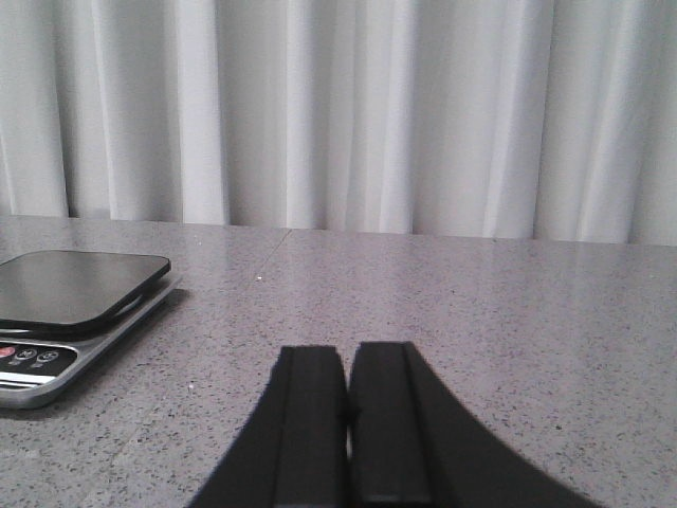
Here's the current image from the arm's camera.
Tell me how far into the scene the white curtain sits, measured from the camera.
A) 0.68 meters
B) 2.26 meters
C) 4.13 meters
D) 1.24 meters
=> A
